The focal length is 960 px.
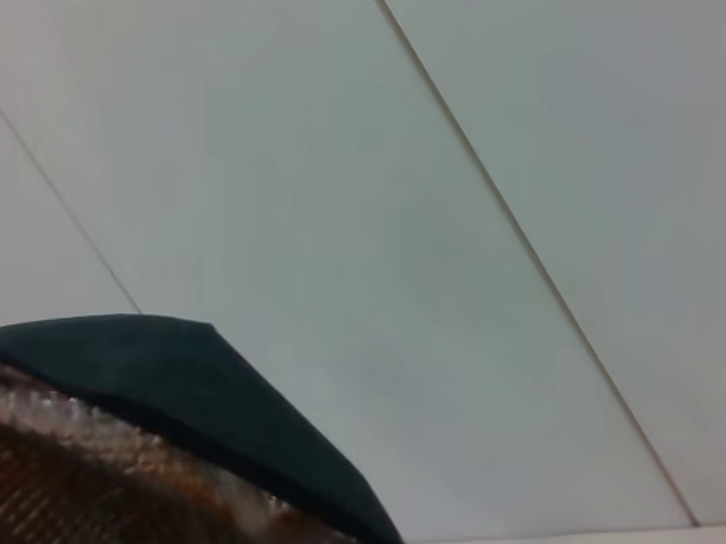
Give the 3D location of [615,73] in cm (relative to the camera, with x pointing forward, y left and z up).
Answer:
(41.1, -10.9, 8.6)

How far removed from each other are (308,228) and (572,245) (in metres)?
0.179

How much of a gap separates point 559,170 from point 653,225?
0.164ft

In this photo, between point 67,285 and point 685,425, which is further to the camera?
point 67,285

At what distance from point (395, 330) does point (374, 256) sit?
51mm

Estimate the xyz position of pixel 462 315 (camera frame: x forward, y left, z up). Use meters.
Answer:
(0.544, -0.056, -0.025)

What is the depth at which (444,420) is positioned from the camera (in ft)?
1.974

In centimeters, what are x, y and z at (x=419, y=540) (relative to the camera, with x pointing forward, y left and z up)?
(68.7, -4.0, -18.8)

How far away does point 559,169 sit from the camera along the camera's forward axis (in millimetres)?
453

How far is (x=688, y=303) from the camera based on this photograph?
0.449m

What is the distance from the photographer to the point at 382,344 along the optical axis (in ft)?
1.967

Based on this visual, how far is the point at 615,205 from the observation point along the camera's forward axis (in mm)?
445

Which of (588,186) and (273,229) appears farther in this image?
(273,229)

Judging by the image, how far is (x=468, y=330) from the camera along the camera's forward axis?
54.6 cm

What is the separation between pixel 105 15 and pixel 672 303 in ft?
1.245

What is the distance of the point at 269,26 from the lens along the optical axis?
0.520 m

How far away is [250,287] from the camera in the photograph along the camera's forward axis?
65.3 cm

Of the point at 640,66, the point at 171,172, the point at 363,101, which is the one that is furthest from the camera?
the point at 171,172

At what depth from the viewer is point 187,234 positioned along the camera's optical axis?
0.667m

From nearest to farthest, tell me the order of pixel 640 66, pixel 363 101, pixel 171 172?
pixel 640 66, pixel 363 101, pixel 171 172

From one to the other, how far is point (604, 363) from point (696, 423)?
5.3cm

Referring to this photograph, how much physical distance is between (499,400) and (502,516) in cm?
9.7
